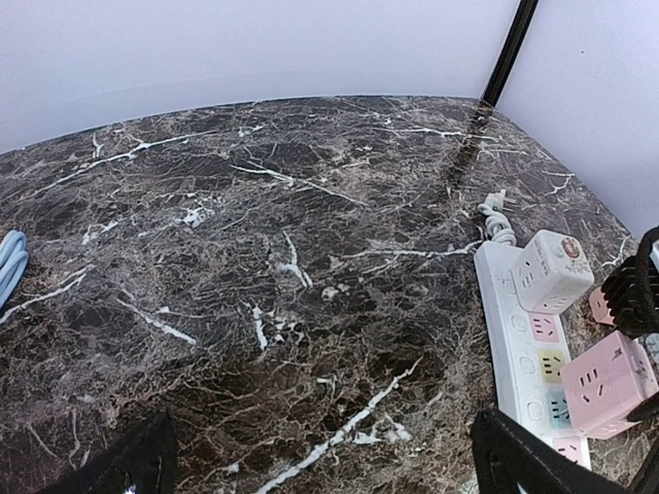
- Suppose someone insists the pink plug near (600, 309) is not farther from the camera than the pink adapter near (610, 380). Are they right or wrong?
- wrong
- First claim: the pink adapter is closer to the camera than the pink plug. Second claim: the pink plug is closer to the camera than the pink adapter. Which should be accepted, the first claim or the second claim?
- the first claim
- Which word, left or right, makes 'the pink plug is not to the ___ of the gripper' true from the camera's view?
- left
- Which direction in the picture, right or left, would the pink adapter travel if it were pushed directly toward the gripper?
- left
